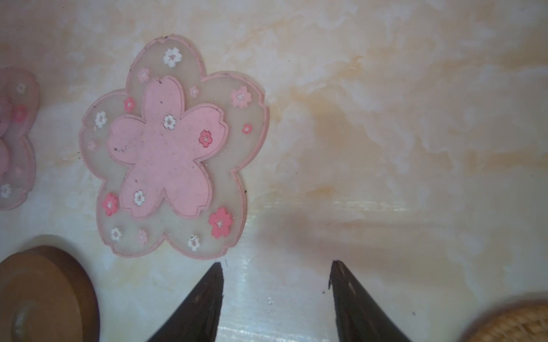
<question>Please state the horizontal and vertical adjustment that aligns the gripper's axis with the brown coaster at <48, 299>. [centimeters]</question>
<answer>left by 16.6 cm and down by 6.0 cm</answer>
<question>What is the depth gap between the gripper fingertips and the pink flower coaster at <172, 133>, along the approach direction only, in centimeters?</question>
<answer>7.5 cm</answer>
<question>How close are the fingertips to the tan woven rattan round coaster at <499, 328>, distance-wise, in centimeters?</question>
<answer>11.3 cm</answer>
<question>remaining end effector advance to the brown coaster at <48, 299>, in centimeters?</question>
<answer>2.4 cm</answer>
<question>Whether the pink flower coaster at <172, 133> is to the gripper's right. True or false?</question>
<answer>false</answer>
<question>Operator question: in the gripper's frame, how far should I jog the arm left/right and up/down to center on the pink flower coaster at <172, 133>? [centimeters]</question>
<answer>left by 7.5 cm and up by 4.2 cm</answer>
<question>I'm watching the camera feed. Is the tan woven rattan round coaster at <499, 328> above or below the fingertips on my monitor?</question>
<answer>below</answer>
